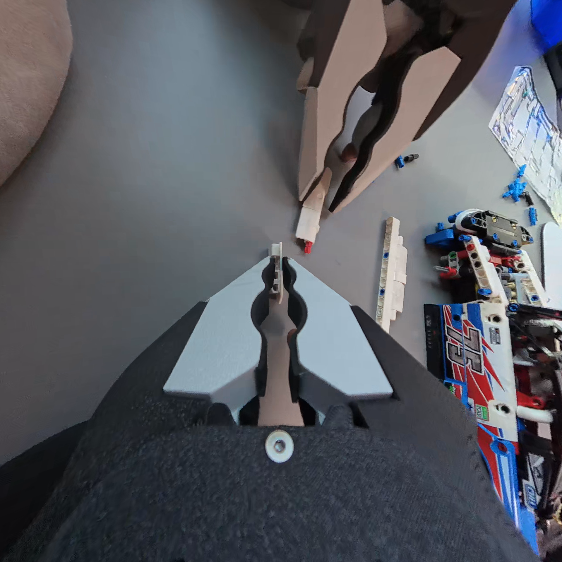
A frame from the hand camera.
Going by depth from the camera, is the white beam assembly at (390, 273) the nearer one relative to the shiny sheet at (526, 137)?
Yep
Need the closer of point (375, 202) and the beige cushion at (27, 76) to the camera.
beige cushion at (27, 76)
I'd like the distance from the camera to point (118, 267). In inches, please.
5
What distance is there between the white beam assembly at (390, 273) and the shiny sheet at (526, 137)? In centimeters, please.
36
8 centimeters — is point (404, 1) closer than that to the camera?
Nope
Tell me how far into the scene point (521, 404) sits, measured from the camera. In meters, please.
0.17
